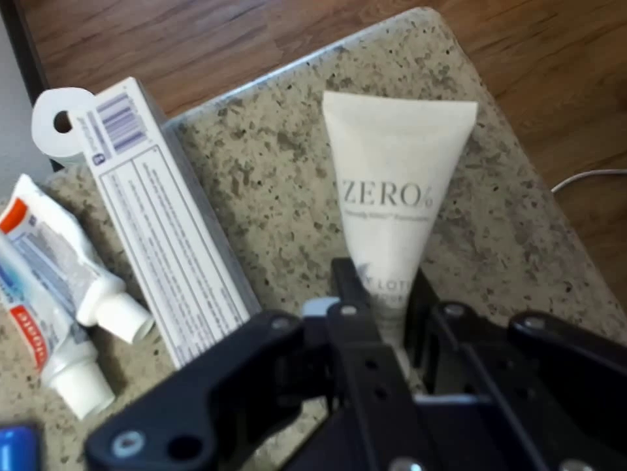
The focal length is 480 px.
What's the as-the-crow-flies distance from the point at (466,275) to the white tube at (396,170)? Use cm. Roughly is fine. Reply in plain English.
A string stretched from the point at (466,275) to the white tube at (396,170) would measure 8 cm.
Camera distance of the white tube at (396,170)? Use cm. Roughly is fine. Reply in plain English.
The white tube at (396,170) is at a depth of 15 cm.
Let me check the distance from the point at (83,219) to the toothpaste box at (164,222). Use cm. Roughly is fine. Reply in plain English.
The direct distance between the point at (83,219) and the toothpaste box at (164,222) works out to 6 cm.
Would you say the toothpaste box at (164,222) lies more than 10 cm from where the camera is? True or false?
true
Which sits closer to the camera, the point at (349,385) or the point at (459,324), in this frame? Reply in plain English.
Measured from the camera, the closer of the point at (349,385) and the point at (459,324) is the point at (349,385).
